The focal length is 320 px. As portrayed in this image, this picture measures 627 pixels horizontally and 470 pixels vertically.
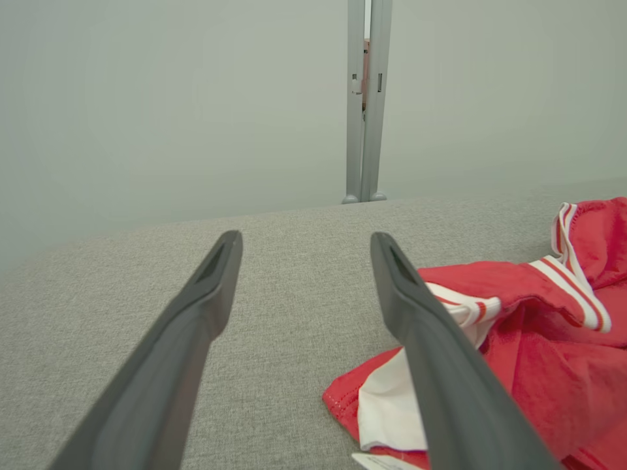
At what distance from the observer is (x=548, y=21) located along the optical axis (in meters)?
0.611

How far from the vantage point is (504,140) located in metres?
0.731

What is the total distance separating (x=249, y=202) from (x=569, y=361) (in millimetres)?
640

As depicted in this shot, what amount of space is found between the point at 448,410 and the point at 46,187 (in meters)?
0.842

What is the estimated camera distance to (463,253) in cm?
32.1

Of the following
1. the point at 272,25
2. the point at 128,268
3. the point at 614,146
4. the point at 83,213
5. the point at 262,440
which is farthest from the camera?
the point at 614,146

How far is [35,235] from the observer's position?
2.272 feet

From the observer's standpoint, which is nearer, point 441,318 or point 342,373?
point 441,318

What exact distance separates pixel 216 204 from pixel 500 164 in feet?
2.189

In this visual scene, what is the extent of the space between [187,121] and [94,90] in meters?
0.174

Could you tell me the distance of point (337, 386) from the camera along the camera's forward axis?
0.653ft

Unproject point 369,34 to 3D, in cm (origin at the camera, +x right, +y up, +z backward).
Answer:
(10.5, 37.5, -58.7)

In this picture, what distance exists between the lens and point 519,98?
684 mm

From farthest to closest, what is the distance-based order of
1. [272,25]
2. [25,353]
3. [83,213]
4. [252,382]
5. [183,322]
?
[83,213], [272,25], [25,353], [252,382], [183,322]

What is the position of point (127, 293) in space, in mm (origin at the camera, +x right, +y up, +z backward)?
(-174, -55, -289)

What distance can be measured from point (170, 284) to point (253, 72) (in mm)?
459

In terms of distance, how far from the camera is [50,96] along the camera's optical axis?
554mm

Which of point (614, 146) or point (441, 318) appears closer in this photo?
point (441, 318)

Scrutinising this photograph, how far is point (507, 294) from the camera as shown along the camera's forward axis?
0.167 meters

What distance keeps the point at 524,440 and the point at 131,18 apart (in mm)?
707

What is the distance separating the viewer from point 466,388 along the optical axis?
0.064m

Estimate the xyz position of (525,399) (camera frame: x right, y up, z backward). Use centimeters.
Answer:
(10.0, -7.8, -15.5)

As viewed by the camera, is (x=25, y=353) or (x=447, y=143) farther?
(x=447, y=143)
